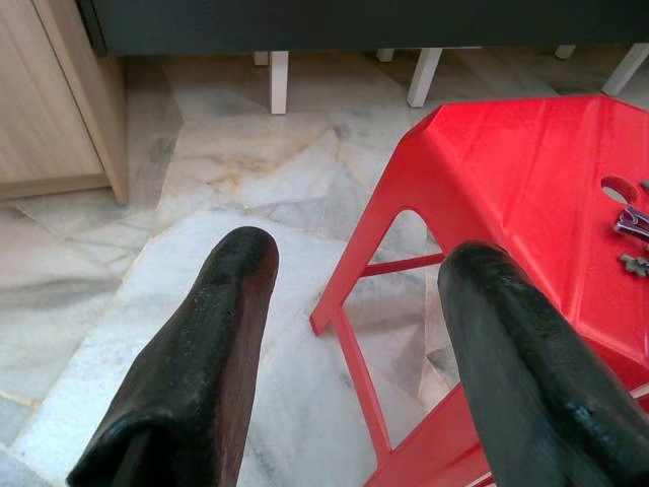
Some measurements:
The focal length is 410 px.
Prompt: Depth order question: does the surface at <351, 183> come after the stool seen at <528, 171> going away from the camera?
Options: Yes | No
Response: Yes

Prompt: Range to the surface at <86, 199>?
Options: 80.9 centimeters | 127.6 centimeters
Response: 80.9 centimeters

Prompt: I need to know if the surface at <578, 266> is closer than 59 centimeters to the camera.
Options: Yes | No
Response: Yes

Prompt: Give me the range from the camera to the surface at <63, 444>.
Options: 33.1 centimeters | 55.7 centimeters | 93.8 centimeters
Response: 55.7 centimeters

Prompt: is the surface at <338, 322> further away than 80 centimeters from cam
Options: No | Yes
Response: No

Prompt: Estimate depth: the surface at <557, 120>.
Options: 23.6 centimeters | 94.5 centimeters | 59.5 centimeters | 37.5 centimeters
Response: 37.5 centimeters

